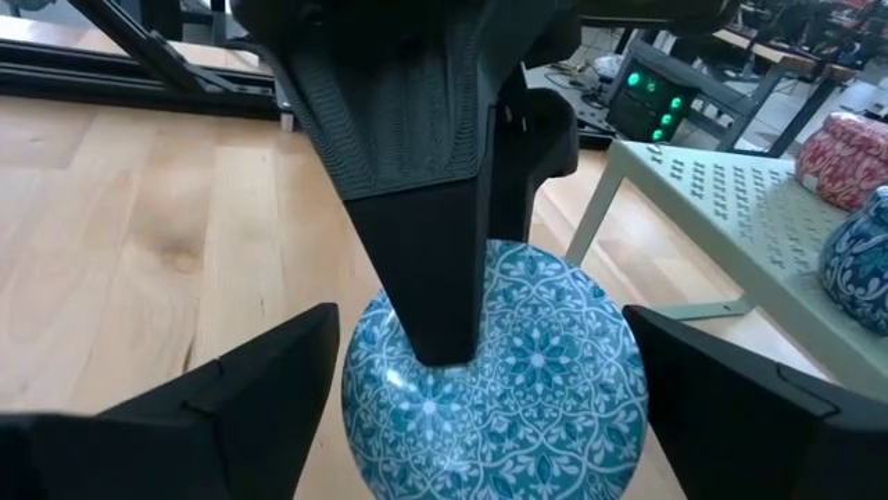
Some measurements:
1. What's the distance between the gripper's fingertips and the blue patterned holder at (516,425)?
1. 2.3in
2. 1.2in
2. 1.2in
